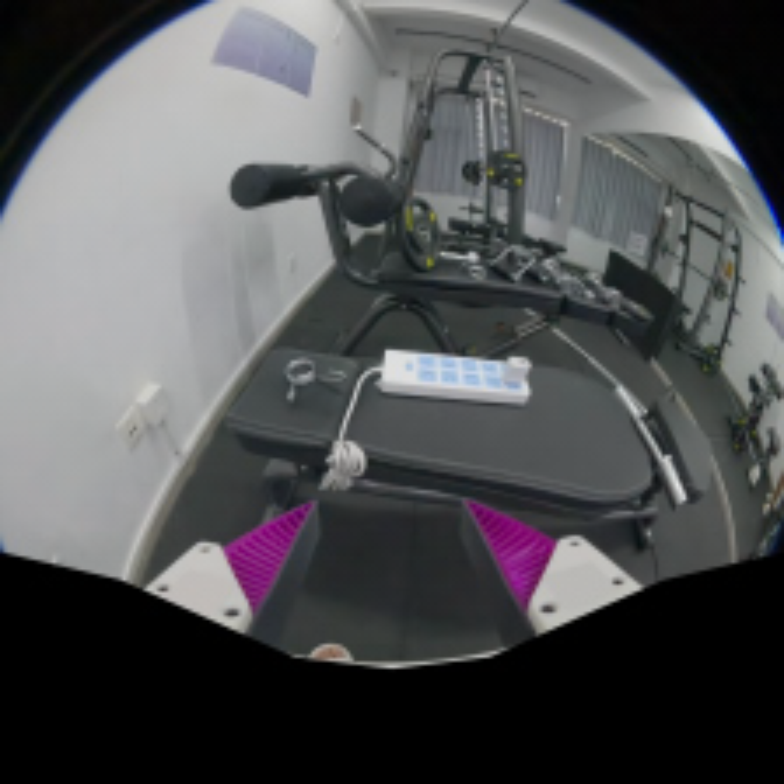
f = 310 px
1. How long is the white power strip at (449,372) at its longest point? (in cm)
28.7 cm
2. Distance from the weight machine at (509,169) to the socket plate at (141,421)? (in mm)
2441 mm
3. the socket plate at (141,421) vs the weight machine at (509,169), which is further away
the weight machine
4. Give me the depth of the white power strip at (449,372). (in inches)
23.5 in
